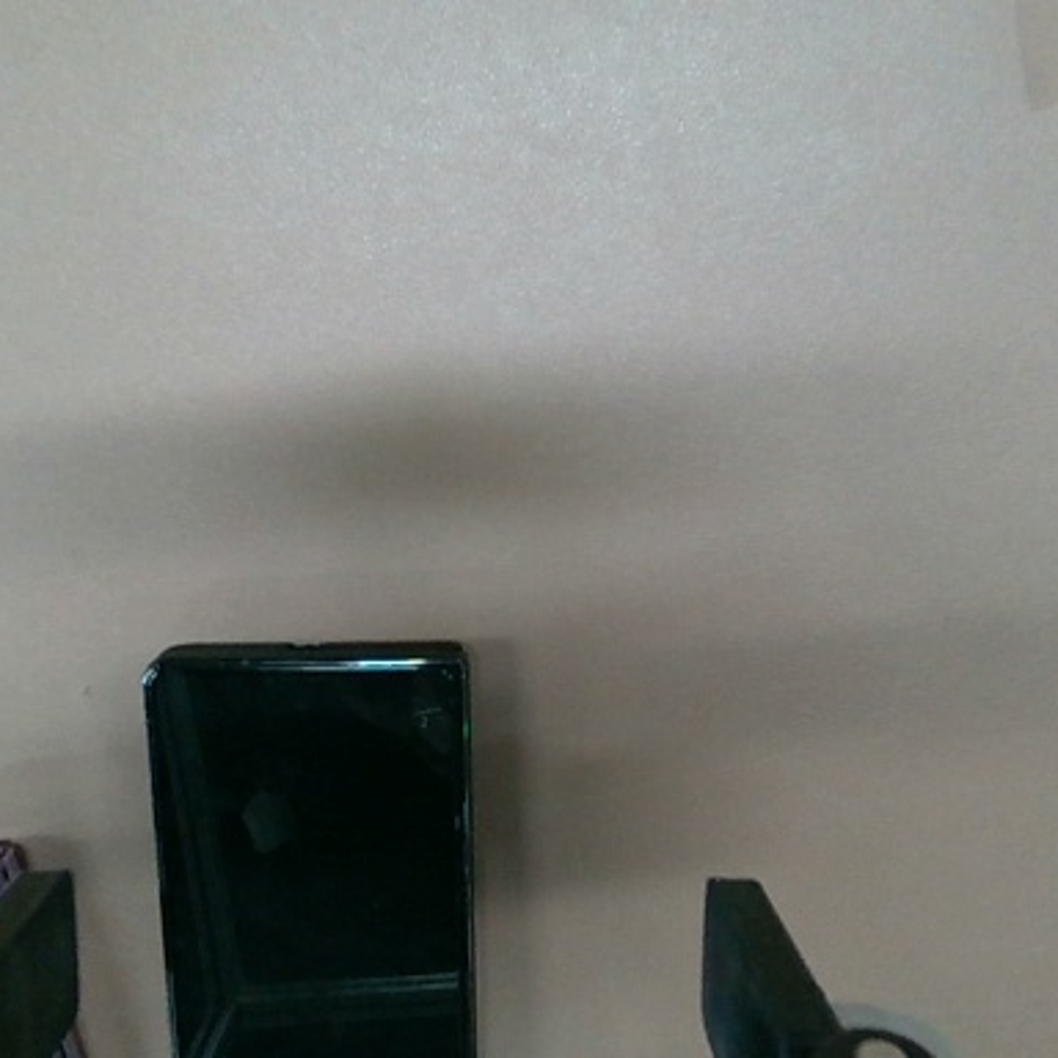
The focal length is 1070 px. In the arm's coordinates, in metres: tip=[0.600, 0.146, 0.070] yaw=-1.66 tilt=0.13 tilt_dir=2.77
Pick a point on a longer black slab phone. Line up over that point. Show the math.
Longer black slab phone: at (307, 761)
Going straight down, the gripper lands at: (423, 720)
Error right in the image ≈ -0.025 m
Error up in the image ≈ -0.009 m
Image right, in the arm's axes = (cos(yaw), sin(yaw)) = (cos(-1.66), sin(-1.66)) = (-0.089, -0.996)
Image up, in the arm's axes = (-sin(yaw), cos(yaw)) = (0.996, -0.089)
Move = error right × image right + error up × image up = -0.025 × (-0.089, -0.996) + (-0.009) × (0.996, -0.089) = (-0.007, 0.026) m
New position = tip + move = (0.600, 0.146) + (-0.007, 0.026) = (0.593, 0.172) m
Distance to move = √((-0.007)² + 0.026²) = 0.027 m
Lined up before moving (within 0.02 m)? 0.027 ≥ 0.02, so no
